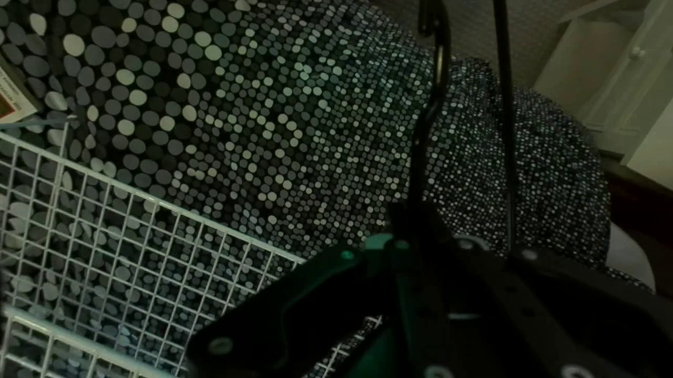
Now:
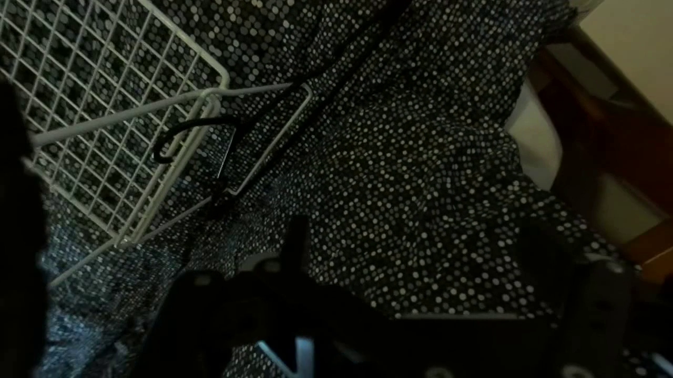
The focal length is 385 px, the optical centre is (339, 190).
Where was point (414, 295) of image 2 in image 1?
out of view
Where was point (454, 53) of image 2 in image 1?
[551, 219]
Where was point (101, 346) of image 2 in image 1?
out of view
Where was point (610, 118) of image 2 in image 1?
[648, 203]
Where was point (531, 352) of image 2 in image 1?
on the gripper
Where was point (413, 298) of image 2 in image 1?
out of view
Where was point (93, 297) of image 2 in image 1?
out of view
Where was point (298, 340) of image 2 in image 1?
on the gripper
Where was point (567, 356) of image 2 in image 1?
on the gripper
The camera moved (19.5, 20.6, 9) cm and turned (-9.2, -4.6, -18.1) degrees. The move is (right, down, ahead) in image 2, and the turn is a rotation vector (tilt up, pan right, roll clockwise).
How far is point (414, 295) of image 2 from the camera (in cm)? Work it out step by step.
Same point in image 1: out of view, so can't triangulate
Depth ≈ 30.0 cm
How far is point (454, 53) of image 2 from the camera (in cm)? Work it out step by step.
Same point in image 1: (551, 219)
Lens distortion: small
With the camera's turn undone = (551, 219) rotated by (9.2, 4.6, 18.1) degrees = (579, 230)
Disparity in y = 230 - 53 = 177 px
Pixels from centre = 230 - 190 = 40 px
Depth = (focal length * move down - pixels from centre * move ahead) / disparity = (385 * 20.6 - 40 * 9) / 177 = (7931 - 360) / 177 = 7571 / 177 = 42.8 cm
